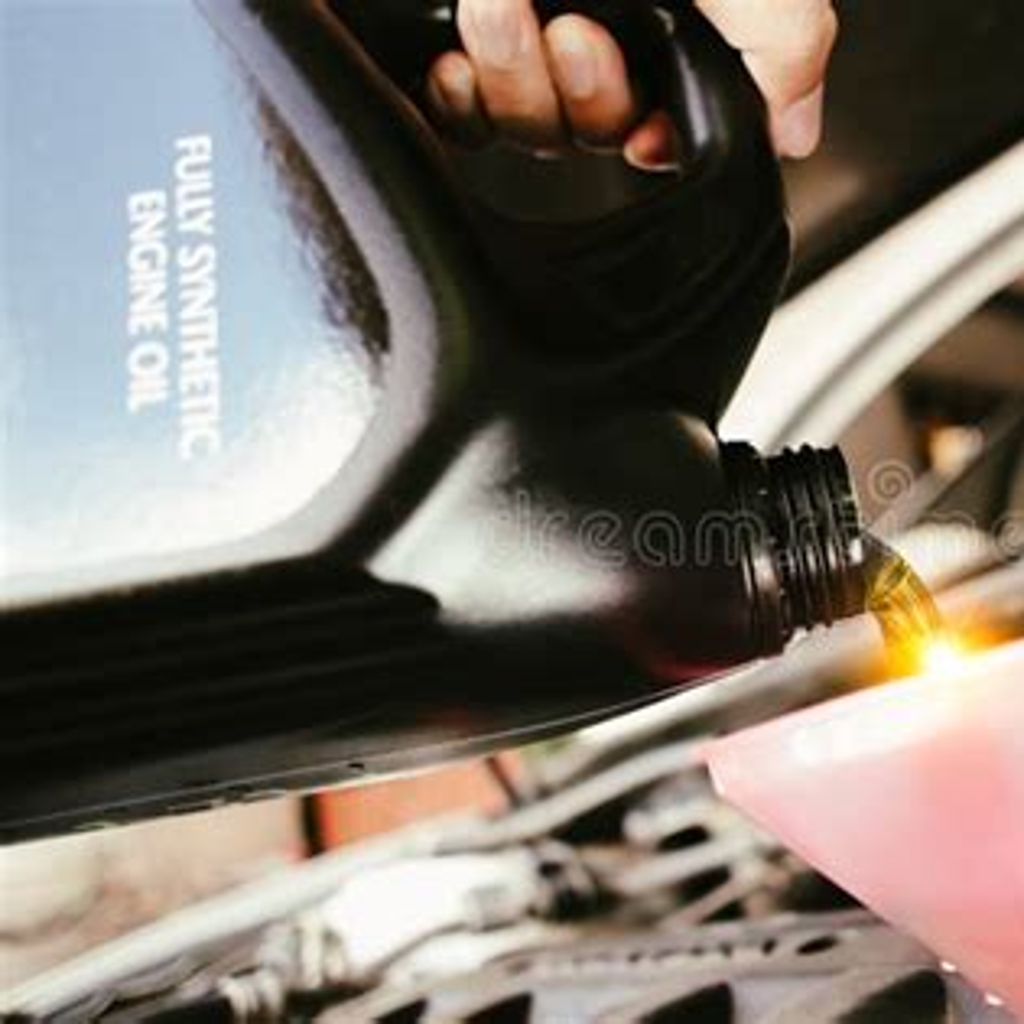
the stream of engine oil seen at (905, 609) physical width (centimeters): 1.3
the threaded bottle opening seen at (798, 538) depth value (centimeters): 47.8
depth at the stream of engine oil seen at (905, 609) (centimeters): 49.0
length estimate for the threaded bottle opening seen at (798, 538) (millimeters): 40
